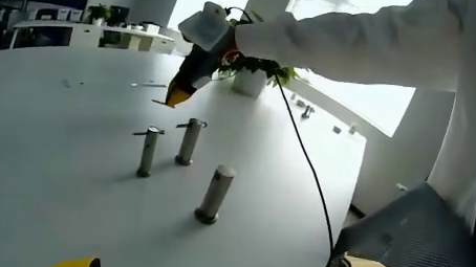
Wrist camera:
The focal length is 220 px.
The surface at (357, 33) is 28.0 cm above the table.
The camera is 17.5 cm above the table.
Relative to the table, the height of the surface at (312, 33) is 24.7 cm.
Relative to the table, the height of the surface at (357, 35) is 27.6 cm.
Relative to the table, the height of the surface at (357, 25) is 29.3 cm.
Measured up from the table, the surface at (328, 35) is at 25.4 cm.
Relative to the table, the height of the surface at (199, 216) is 0.0 cm.
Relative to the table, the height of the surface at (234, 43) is 18.1 cm.
